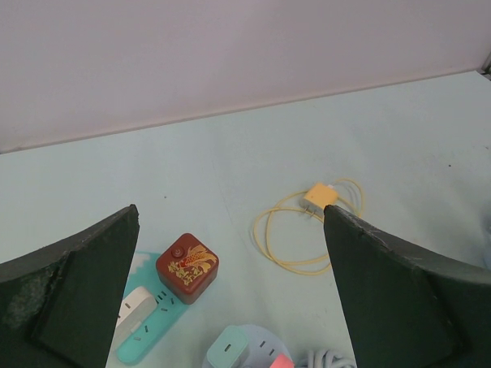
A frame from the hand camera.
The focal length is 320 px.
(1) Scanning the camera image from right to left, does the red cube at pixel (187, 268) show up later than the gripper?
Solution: Yes.
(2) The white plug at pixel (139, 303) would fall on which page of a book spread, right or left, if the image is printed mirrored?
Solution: Right.
